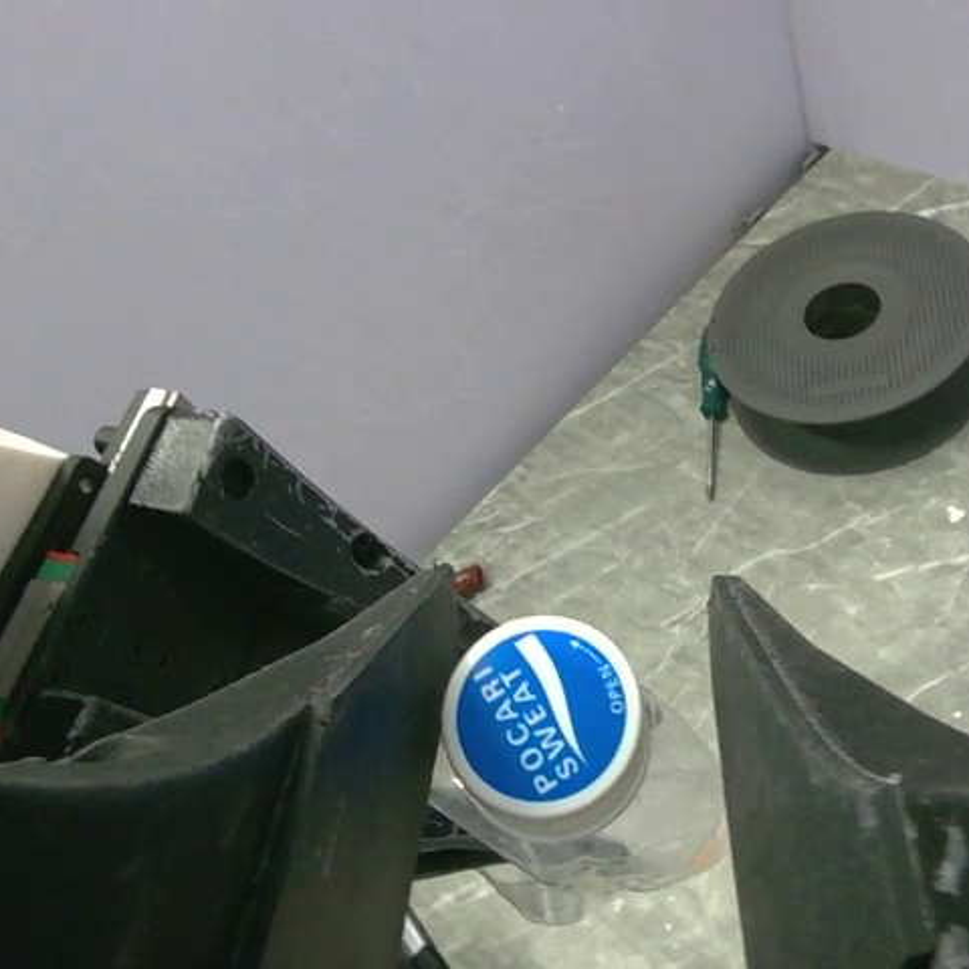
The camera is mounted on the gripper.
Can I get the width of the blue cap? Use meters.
about 0.029 metres
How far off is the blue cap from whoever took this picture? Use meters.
about 0.127 metres
